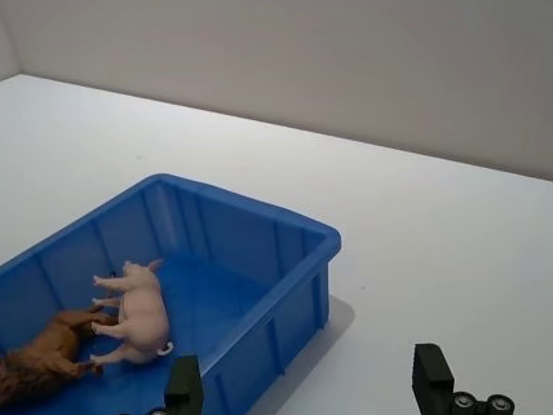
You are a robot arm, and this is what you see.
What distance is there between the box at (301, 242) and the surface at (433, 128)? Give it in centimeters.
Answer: 26.7
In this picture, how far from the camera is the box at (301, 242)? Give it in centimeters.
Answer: 34.6
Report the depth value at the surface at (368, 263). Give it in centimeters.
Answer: 40.9
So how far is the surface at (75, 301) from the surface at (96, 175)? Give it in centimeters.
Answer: 24.3
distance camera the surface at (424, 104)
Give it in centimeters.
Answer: 53.1
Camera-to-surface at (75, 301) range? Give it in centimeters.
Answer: 37.0
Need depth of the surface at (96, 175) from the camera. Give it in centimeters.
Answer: 58.2
